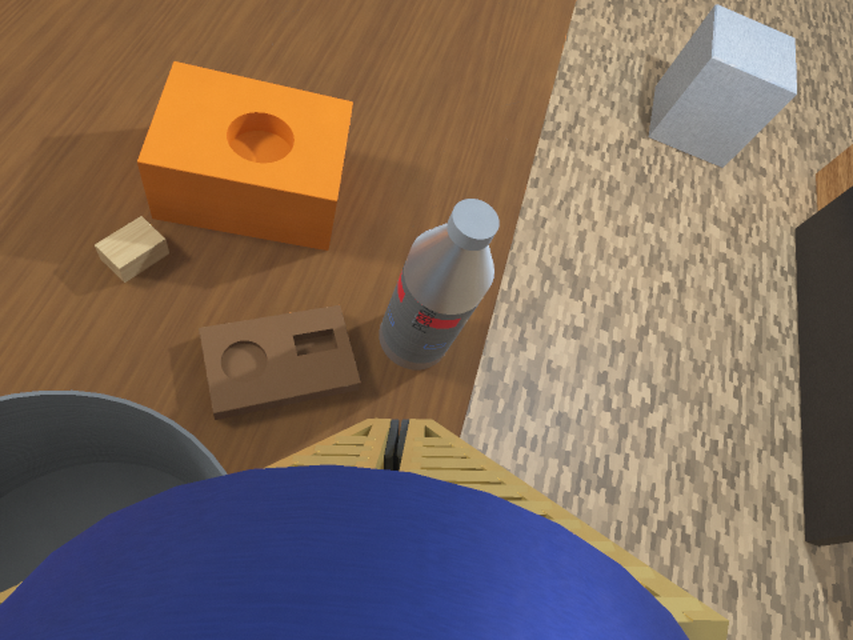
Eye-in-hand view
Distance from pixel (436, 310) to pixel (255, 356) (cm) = 15.5
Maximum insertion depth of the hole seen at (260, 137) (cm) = 2.1
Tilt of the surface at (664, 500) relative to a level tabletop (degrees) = 0
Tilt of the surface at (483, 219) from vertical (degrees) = 90
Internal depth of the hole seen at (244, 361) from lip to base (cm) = 0.6
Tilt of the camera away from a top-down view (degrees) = 30
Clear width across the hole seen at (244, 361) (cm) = 3.4
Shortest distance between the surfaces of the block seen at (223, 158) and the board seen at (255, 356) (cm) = 6.2
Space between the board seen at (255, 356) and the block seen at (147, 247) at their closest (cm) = 7.4
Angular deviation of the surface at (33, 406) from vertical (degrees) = 1
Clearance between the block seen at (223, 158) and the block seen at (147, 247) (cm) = 1.3
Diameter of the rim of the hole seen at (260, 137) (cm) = 5.3
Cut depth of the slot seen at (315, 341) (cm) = 1.2
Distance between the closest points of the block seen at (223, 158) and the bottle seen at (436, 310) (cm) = 7.9
